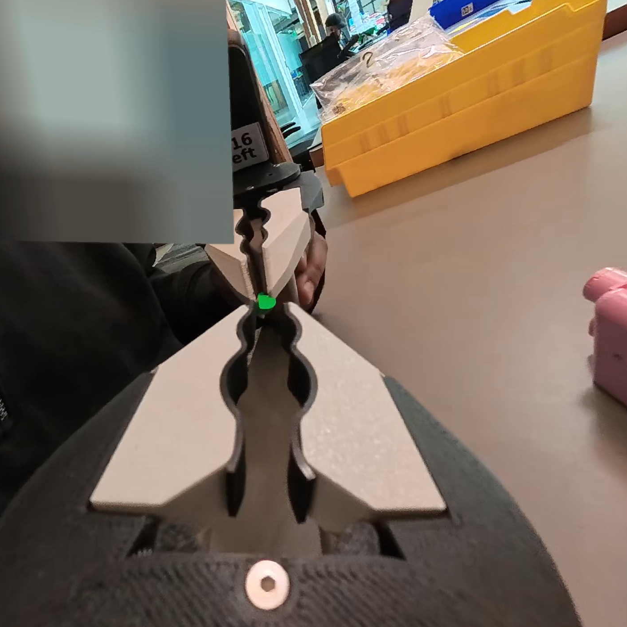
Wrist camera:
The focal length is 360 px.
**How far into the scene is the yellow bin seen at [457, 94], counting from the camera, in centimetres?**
43.6 cm.

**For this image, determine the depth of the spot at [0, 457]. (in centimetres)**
14.7 cm.

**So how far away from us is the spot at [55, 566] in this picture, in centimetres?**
4.8 cm.

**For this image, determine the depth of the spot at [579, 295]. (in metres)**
0.230 m.

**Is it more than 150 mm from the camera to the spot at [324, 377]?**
No.

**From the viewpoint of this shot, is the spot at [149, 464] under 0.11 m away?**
Yes.

